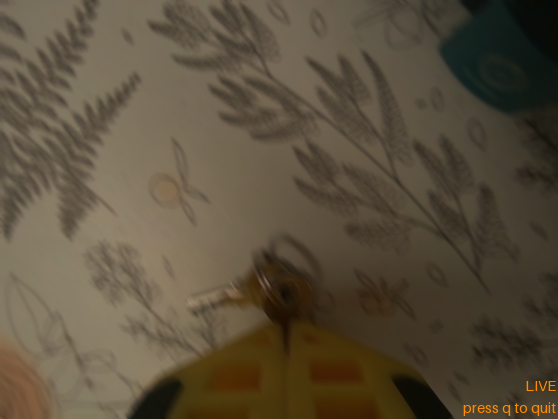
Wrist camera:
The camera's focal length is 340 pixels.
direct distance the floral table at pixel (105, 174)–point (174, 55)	3.7 centimetres.
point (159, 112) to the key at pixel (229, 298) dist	5.4 centimetres.
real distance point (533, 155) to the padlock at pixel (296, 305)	7.1 centimetres.
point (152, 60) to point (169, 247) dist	5.0 centimetres.
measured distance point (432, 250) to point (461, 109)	3.6 centimetres.
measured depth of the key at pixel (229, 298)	9.5 centimetres.
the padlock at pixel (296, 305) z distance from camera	9.2 centimetres.
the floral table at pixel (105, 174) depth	9.3 centimetres.
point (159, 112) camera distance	8.9 centimetres.
